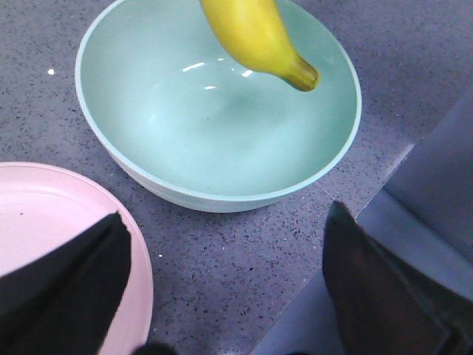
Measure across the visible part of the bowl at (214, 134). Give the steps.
Physical size ≈ 18.2 cm
Edge pixels: (80, 106), (360, 106)
Size in pixels = 360 - 80 = 280 px
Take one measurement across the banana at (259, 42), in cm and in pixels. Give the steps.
Physical size ≈ 3.2 cm
Edge pixels: (233, 58), (284, 27)
Size in pixels = √((284 - 233)² + (58 - 27)²) = 60 px
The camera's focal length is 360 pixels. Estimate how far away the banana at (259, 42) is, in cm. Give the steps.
Depth = focal length × physical size / size in pixels = 360 × 3.2 / 60 = 19.2 cm
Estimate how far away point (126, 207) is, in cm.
28.8
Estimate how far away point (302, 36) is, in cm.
30.3
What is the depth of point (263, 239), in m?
0.296
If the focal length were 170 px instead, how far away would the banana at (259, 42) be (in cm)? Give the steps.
Depth = focal length × physical size / size in pixels = 170 × 3.2 / 60 = 9.1 cm
